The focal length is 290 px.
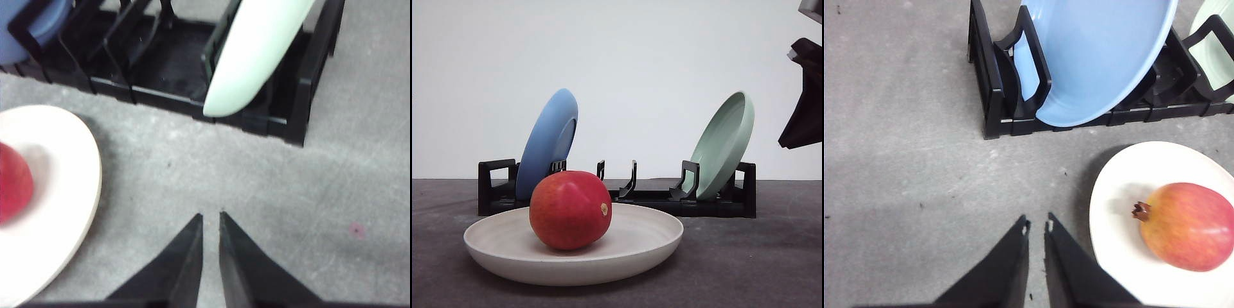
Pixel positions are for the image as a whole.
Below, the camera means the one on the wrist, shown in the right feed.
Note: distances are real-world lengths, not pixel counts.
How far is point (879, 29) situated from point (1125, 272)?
0.383 metres

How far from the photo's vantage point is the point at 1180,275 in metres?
0.292

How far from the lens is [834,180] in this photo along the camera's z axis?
25.8 centimetres

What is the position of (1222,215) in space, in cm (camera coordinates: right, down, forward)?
(15.2, 5.0, 23.9)

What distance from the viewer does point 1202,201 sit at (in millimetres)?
247

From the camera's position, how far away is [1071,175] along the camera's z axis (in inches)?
12.57

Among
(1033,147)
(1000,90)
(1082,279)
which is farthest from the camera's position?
(1033,147)

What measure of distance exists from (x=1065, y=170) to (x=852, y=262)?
21.0 centimetres

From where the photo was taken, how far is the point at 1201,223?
0.236 m

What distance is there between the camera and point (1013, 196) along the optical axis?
0.292m

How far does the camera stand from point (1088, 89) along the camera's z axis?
0.936ft

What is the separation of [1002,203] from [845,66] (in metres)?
0.224

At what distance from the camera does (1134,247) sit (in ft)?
0.971

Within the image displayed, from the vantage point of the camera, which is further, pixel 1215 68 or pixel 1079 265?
pixel 1215 68

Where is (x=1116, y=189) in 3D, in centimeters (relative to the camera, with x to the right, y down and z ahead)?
(8.7, 4.0, 32.1)

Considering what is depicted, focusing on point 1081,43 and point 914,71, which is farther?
point 914,71

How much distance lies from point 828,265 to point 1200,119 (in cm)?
45.1
